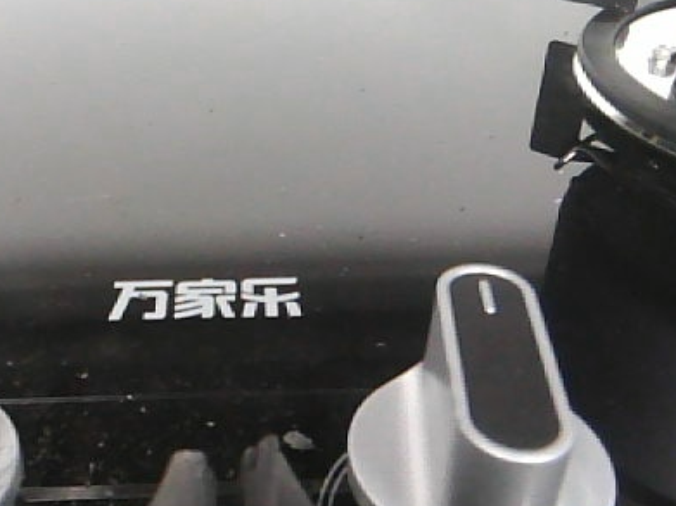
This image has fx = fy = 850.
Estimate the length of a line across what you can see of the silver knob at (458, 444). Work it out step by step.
Physical size: about 3.8 cm
Opposite edges: (355, 491), (564, 397)
Size in pixels = sqrt((564 - 355)^2 + (491 - 397)^2) = 229 px
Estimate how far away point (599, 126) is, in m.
0.285
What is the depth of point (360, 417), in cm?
15.4
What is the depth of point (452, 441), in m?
0.127
